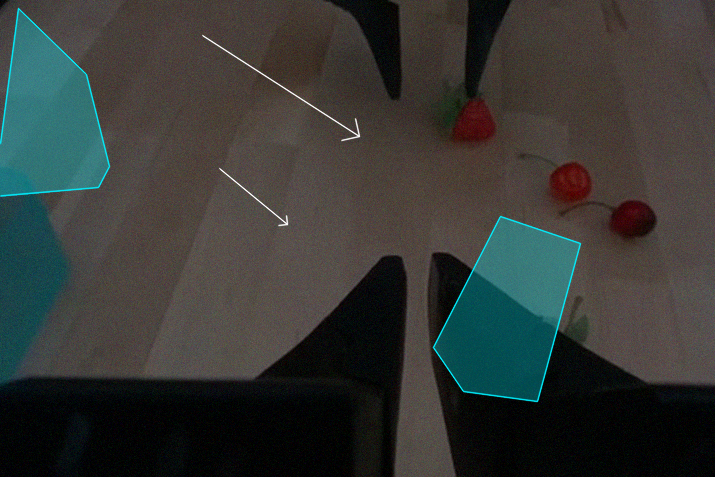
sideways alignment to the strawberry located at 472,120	6 centimetres right
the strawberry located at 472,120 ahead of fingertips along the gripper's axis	25 centimetres
